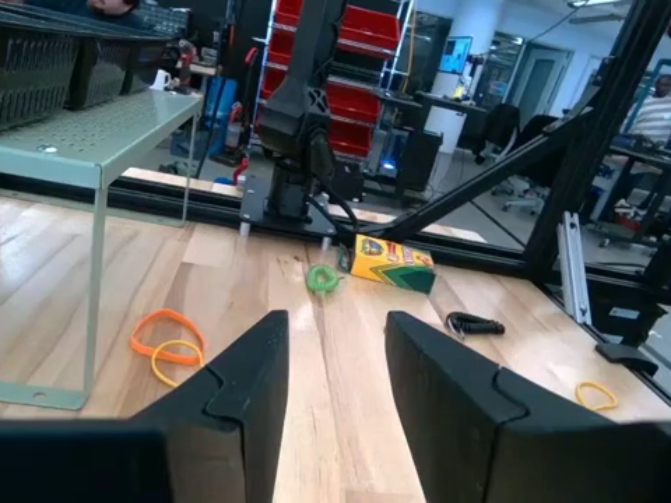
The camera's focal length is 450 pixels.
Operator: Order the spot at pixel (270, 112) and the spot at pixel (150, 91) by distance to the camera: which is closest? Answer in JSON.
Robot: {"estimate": "spot at pixel (150, 91)"}
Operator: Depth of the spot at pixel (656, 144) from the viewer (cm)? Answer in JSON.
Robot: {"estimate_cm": 375}
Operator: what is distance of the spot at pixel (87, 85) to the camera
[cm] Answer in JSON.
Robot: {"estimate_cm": 30}
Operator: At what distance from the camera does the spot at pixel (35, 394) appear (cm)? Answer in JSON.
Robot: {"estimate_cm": 26}
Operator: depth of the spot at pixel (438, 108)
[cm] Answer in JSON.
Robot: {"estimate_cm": 380}
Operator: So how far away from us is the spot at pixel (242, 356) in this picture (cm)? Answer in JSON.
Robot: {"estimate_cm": 8}
